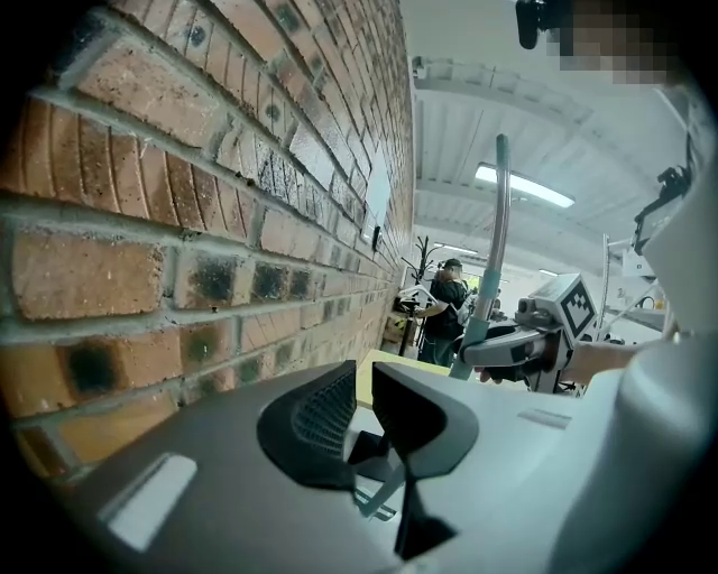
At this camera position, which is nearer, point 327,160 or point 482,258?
point 327,160

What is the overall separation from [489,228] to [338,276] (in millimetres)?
4269

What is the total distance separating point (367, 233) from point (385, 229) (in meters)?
0.30

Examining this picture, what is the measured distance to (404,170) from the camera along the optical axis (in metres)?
1.01

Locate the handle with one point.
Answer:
[497,224]

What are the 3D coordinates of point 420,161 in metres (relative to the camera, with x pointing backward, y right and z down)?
(-2.005, 0.820, -1.689)

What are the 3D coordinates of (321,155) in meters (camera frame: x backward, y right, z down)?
(-0.222, -0.062, -0.197)

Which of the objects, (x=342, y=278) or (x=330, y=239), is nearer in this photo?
(x=330, y=239)

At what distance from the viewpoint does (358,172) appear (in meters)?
0.36

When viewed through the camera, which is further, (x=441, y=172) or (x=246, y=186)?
(x=441, y=172)

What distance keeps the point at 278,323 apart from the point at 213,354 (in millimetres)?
102

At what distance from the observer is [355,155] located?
32.1cm

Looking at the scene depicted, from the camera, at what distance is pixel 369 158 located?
403mm

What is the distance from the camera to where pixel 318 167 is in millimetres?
225

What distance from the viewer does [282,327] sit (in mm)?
237

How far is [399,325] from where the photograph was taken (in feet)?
7.13

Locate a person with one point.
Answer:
(449, 303)

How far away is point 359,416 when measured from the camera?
136.7cm

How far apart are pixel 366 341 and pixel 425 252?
3.237ft
